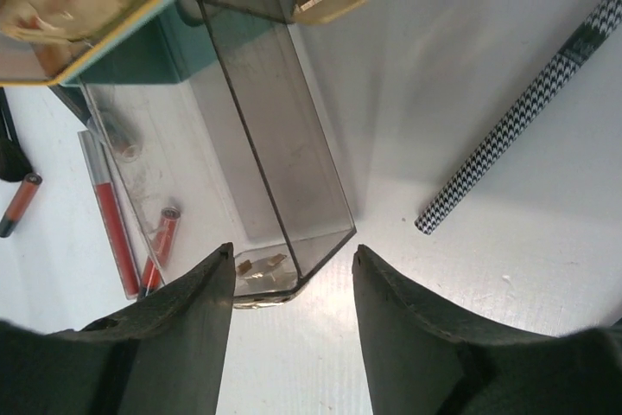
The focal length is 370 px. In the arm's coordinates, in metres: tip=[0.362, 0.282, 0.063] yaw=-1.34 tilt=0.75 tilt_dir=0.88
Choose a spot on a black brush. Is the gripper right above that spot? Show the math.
Black brush: at (13, 168)
Spot straight below the gripper: (310, 237)
Error right in the image ≈ -0.306 m
Error up in the image ≈ -0.007 m (measured in the arm's xy plane; from this camera angle, the point appears above the landing spot)
Image right, in the arm's axes = (cos(yaw), sin(yaw)) = (cos(-1.34), sin(-1.34)) = (0.229, -0.973)
Image up, in the arm's axes = (-sin(yaw), cos(yaw)) = (0.973, 0.229)
Move = error right × image right + error up × image up = -0.306 × (0.229, -0.973) + (-0.007) × (0.973, 0.229) = (-0.077, 0.296) m
Target = tip + move = (0.362, 0.282) + (-0.077, 0.296) = (0.285, 0.578) m
Distance to move = √((-0.077)² + 0.296²) = 0.306 m
Lined up (within 0.02 m)? 0.306 ≥ 0.02, so no
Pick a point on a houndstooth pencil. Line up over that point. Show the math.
Houndstooth pencil: at (575, 47)
Spot straight below the gripper: (310, 237)
Error right in the image ≈ 0.085 m
Error up in the image ≈ 0.076 m
Image right, in the arm's axes = (cos(yaw), sin(yaw)) = (cos(-1.34), sin(-1.34)) = (0.229, -0.973)
Image up, in the arm's axes = (-sin(yaw), cos(yaw)) = (0.973, 0.229)
Move = error right × image right + error up × image up = 0.085 × (0.229, -0.973) + 0.076 × (0.973, 0.229) = (0.093, -0.065) m
Target = tip + move = (0.362, 0.282) + (0.093, -0.065) = (0.455, 0.217) m
Distance to move = √(0.093² + (-0.065)²) = 0.113 m
Lined up before the move (within 0.02 m)? 0.113 ≥ 0.02, so no
